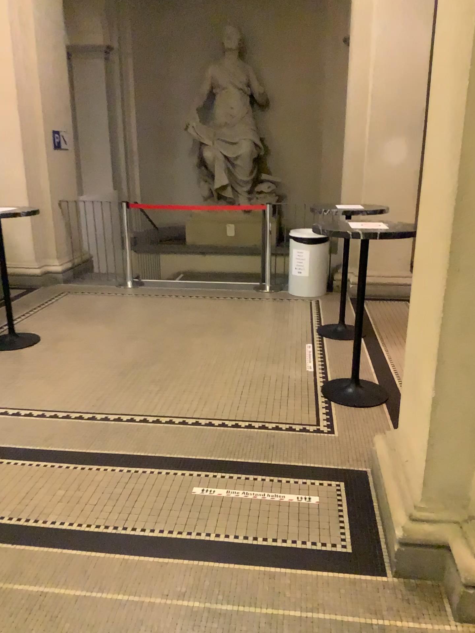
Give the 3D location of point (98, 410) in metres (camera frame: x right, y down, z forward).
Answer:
(-0.86, 0.58, 3.29)

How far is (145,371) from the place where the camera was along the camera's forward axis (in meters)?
3.87

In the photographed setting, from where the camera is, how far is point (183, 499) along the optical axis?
95.3 inches

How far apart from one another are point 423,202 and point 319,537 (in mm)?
1394

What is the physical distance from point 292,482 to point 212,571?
68cm

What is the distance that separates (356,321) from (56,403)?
199 centimetres

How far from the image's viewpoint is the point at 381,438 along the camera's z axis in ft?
8.08

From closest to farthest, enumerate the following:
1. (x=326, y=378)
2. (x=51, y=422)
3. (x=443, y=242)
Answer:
(x=443, y=242)
(x=51, y=422)
(x=326, y=378)

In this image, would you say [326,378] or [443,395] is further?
[326,378]

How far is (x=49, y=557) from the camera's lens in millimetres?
2088

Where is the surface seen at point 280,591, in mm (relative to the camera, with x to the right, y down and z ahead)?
(153, 994, 1921)

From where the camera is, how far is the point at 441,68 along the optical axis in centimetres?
174

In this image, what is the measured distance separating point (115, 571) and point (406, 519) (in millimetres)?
1111

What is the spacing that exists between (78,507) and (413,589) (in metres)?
1.43

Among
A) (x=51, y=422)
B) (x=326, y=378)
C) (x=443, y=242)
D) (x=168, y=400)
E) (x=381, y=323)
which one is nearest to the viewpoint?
(x=443, y=242)

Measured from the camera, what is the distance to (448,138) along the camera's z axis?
177 centimetres

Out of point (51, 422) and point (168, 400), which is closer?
point (51, 422)

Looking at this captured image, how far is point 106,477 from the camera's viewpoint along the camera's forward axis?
260cm

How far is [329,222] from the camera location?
4268mm

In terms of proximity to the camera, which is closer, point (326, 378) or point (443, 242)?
point (443, 242)

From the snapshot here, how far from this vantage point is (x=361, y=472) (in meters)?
2.62

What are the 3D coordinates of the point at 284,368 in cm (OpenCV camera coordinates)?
(35, 39, 392)

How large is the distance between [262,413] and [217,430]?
0.34 meters
